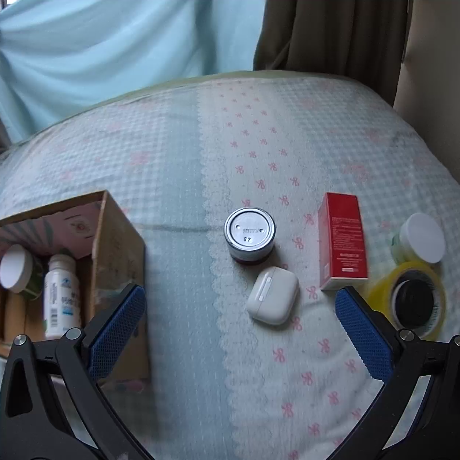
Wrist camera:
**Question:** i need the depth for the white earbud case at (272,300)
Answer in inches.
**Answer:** 8.6in

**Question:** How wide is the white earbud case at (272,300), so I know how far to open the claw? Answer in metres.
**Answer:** 0.047m

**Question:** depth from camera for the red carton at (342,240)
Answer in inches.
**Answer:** 9.0in

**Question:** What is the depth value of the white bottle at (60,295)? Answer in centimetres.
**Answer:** 19.4cm

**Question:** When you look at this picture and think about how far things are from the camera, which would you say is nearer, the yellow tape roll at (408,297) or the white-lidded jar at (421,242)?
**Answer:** The yellow tape roll

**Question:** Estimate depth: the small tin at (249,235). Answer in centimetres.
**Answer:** 24.0cm

